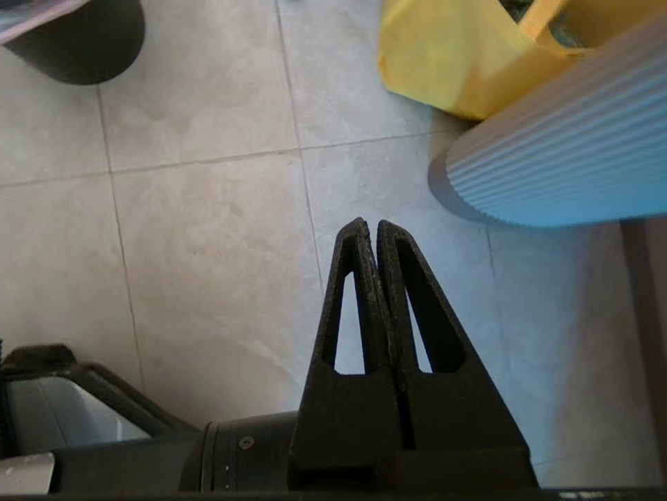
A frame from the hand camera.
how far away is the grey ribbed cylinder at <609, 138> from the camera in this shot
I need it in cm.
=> 36.7
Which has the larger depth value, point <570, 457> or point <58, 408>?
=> point <570, 457>
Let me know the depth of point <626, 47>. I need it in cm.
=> 33.5
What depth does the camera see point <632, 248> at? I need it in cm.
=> 80.5
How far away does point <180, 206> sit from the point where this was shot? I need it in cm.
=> 72.0
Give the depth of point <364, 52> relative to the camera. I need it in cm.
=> 76.0
